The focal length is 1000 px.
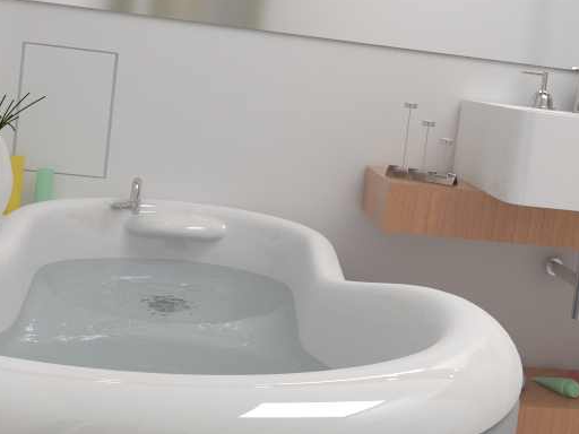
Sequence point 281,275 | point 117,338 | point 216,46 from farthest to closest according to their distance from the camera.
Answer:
point 216,46 → point 281,275 → point 117,338

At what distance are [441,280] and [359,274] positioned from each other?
24cm

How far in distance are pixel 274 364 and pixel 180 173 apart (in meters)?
1.05

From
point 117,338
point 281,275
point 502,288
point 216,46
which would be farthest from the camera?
point 502,288

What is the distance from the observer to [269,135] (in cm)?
274

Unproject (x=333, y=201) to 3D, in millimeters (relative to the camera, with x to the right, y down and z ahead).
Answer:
(121, -43, 2784)

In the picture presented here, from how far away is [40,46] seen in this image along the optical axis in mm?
2654

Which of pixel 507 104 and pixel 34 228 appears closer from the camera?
pixel 34 228

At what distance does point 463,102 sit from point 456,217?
0.43 metres

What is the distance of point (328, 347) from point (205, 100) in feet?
3.54

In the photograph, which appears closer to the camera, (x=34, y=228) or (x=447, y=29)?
(x=34, y=228)

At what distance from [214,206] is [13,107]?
1.89ft

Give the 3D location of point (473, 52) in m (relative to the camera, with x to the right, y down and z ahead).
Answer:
(0.51, -0.46, 2.74)

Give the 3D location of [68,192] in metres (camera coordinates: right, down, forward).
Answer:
(-0.58, -0.07, 2.72)

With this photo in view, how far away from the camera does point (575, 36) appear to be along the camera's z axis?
276 centimetres

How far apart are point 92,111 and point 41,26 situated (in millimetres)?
251

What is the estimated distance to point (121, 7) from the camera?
2.64 m

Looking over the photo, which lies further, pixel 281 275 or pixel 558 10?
pixel 558 10

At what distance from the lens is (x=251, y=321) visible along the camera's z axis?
209 cm

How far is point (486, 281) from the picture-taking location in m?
2.86

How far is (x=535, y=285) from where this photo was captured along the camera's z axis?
2.88m

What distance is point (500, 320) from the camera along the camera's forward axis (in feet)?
9.46

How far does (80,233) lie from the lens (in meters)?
2.52
